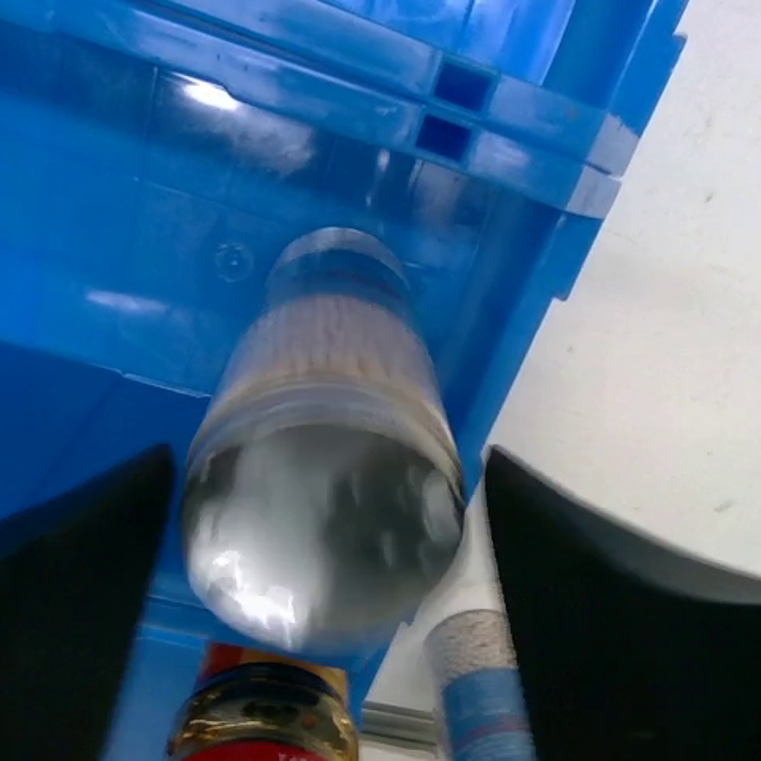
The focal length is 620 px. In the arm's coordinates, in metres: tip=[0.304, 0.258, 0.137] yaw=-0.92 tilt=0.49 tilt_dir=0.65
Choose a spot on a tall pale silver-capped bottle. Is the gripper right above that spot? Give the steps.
Tall pale silver-capped bottle: at (322, 503)
Spot straight below the gripper: (326, 459)
Error right in the image ~ 0.002 m
Error up in the image ~ 0.009 m, after correcting for the viewing angle (in raw pixels, the point is below the landing spot)
Image right, in the arm's axes = (cos(yaw), sin(yaw)) = (cos(-0.92), sin(-0.92)) = (0.606, -0.796)
Image up, in the arm's axes = (-sin(yaw), cos(yaw)) = (0.796, 0.606)
Move = error right * image right + error up * image up = 0.002 * (0.606, -0.796) + 0.009 * (0.796, 0.606) = (0.008, 0.004) m
Goal = tip + move = (0.304, 0.258) + (0.008, 0.004) = (0.312, 0.262) m
Distance to move = sqrt(0.008**2 + 0.004**2) = 0.009 m
Lined up (within 0.02 m)? 0.009 < 0.02, so yes
